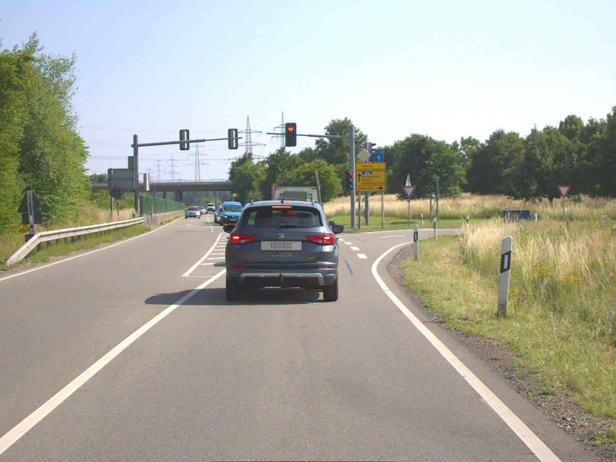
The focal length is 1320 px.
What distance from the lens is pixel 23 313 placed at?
18.3m

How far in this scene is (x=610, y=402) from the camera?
33.0 feet

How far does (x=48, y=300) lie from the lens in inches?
819

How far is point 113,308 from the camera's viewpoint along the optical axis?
1919 cm

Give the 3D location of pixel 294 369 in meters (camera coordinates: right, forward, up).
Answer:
(-0.13, 12.12, -1.26)

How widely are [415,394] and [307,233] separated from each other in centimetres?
957

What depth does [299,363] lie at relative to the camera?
12.7 metres

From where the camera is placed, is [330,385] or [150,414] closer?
[150,414]

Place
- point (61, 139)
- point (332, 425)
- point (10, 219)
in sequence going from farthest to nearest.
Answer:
point (61, 139)
point (10, 219)
point (332, 425)

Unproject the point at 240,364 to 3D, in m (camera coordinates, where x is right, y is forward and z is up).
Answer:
(-0.63, 12.33, -1.24)

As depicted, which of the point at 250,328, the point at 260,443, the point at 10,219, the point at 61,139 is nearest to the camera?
the point at 260,443

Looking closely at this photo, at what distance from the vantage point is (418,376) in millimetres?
11636

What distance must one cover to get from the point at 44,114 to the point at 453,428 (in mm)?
49001

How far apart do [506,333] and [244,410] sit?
6311 millimetres

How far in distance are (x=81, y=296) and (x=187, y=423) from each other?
12.6 m

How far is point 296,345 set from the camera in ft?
46.3

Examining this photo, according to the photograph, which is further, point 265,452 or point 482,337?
point 482,337

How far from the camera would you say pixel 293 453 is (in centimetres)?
808

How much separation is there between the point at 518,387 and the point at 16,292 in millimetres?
13471

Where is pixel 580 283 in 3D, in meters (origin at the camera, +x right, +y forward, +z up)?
(4.38, 21.24, -0.84)

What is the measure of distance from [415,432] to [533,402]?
174cm

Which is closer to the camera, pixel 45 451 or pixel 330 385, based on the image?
pixel 45 451

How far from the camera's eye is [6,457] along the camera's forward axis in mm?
7960
